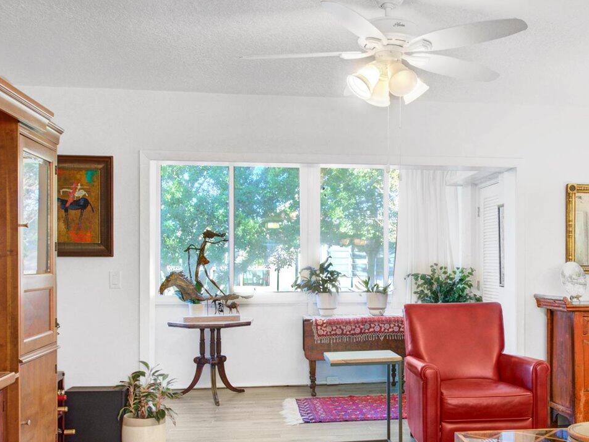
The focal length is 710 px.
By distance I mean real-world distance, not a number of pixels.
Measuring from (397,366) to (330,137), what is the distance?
5.97ft

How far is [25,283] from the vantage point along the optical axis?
3.52m

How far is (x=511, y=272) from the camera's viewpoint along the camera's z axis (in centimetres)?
562

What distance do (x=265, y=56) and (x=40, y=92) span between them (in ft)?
8.91

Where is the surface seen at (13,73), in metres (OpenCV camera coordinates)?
(-1.83, -0.96, 5.22)

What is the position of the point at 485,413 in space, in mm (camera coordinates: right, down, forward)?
(1095, 1102, 3892)

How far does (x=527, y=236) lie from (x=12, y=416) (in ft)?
12.6

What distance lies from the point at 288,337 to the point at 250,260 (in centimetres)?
88

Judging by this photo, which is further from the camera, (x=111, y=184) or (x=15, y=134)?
(x=111, y=184)

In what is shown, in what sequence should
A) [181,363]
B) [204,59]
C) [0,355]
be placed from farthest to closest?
[181,363]
[204,59]
[0,355]

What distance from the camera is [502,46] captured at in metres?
4.03

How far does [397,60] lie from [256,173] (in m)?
4.10

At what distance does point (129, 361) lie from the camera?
5.47 meters

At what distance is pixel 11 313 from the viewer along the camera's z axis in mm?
3410

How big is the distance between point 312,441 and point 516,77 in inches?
110

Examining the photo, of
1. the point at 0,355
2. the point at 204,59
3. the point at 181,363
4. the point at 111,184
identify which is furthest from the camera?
the point at 181,363

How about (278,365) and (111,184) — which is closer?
(111,184)

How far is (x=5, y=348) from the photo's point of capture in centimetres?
340

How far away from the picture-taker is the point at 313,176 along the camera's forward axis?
7450 mm

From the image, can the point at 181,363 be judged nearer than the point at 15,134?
No

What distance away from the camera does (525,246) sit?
548 centimetres

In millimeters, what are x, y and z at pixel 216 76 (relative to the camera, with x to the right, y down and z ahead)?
(-490, -956, 5059)

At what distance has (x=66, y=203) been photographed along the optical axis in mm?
5535
